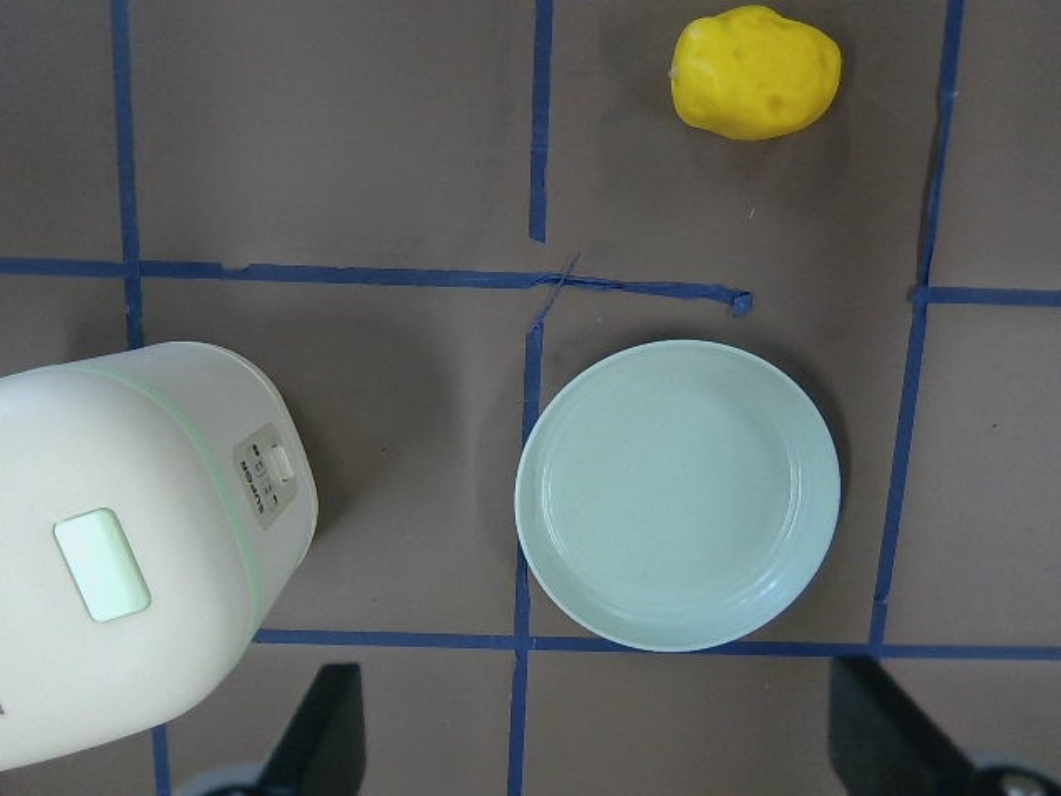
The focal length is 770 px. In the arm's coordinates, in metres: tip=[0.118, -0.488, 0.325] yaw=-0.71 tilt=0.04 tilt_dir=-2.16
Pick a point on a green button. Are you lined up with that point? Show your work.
Green button: pixel (93, 543)
Going straight down, the gripper lands at: (553, 428)
Offset right in the picture: about -0.187 m
Offset up in the picture: about -0.016 m
Picture right, in the arm's axes = (cos(yaw), sin(yaw)) = (cos(-0.71), sin(-0.71)) = (0.758, -0.652)
Picture up, in the arm's axes = (-sin(yaw), cos(yaw)) = (0.652, 0.758)
Move = offset right * picture right + offset up * picture up = -0.187 * (0.758, -0.652) + (-0.016) * (0.652, 0.758) = (-0.152, 0.110) m
Target = tip + move = (0.118, -0.488) + (-0.152, 0.110) = (-0.034, -0.378) m
Length of the move = sqrt((-0.152)^2 + 0.110^2) = 0.188 m
Lined up (within 0.02 m)? 0.188 >= 0.02, so no
